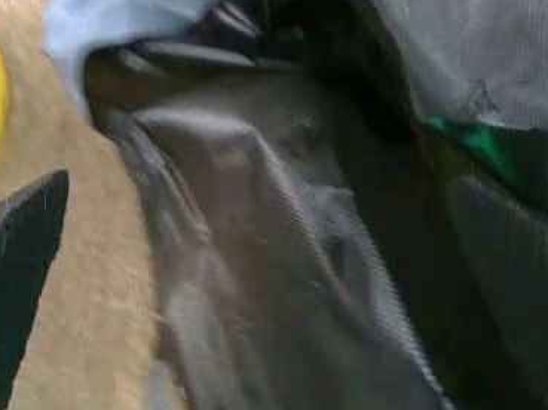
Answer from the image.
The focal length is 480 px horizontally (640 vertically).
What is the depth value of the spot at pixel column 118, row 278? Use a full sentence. In camera coordinates, the spot at pixel column 118, row 278 has a depth of 40.6 centimetres.
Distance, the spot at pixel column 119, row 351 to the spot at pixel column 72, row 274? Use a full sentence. The distance from the spot at pixel column 119, row 351 to the spot at pixel column 72, row 274 is 6.2 centimetres.
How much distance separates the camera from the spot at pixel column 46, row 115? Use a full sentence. The distance between the lens and the spot at pixel column 46, row 115 is 41.1 centimetres.
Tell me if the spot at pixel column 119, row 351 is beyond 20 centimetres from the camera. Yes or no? Yes
